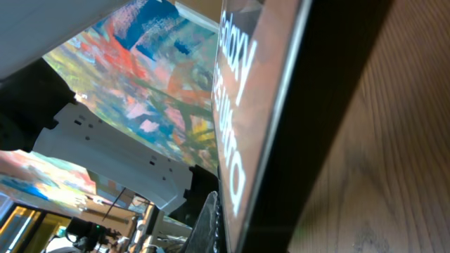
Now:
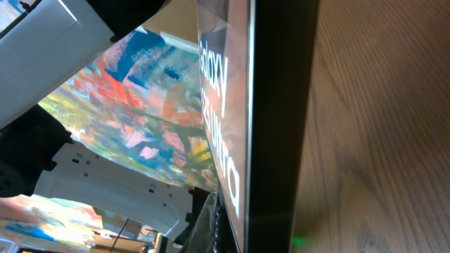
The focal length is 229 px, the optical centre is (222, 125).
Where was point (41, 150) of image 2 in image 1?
[43, 106]
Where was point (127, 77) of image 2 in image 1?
[135, 46]
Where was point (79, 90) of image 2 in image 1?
[85, 53]
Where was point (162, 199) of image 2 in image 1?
[161, 173]
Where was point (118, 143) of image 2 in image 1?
[119, 113]
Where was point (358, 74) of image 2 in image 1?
[382, 70]
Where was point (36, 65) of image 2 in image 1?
[45, 12]
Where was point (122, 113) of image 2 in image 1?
[126, 83]
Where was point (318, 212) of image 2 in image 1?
[317, 205]
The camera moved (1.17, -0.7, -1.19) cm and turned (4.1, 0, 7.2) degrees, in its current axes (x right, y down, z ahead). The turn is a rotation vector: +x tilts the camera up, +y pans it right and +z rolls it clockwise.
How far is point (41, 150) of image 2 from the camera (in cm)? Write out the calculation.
Same point in image 1: (43, 106)
Lens distortion: small
Corrected for the turn = (43, 106) rotated by (-4.1, 0, -7.2) degrees = (43, 145)
Disparity in y = 145 - 150 = -5 px, too small to triangulate
Estimated depth ≈ 27.6 cm
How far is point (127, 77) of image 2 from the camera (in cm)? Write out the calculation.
Same point in image 1: (135, 46)
Lens distortion: small
Corrected for the turn = (135, 46) rotated by (-4.1, 0, -7.2) degrees = (129, 75)
Disparity in x = 129 - 127 = 2 px, too small to triangulate
Estimated depth ≈ 92.1 cm
